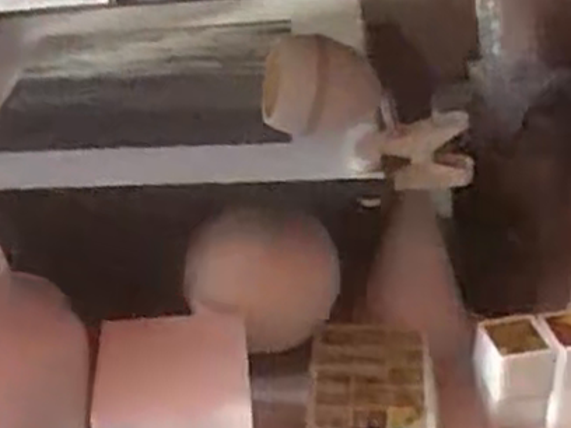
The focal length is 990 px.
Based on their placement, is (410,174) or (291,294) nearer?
(410,174)

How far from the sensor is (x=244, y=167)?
0.917 metres

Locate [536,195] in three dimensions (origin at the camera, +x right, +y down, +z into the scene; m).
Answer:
(0.304, -0.023, 1.231)

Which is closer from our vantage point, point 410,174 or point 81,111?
point 410,174

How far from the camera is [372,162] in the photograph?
3.062 feet

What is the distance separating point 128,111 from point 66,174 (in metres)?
0.143

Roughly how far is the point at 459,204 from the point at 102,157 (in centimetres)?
51.4

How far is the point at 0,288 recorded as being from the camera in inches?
33.26

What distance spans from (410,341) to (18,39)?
2.004 ft

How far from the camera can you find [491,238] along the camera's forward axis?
1.292m

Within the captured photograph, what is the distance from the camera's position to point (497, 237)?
1287 millimetres

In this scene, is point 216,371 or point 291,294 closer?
point 216,371

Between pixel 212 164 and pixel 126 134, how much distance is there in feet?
0.380

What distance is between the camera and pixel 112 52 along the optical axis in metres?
1.162

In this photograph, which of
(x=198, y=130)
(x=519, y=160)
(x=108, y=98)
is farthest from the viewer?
(x=519, y=160)

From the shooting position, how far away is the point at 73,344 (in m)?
0.854

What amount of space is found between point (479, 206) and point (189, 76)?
0.410 m

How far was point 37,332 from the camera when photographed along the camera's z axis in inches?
33.23

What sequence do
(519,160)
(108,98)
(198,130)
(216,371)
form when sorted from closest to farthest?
(216,371), (198,130), (108,98), (519,160)

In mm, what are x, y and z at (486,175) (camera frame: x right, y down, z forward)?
(245, -47, 1239)

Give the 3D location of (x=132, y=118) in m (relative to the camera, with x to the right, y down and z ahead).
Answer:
(-0.163, -0.102, 1.049)

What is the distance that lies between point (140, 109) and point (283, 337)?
289 mm

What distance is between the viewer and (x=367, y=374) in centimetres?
101.5
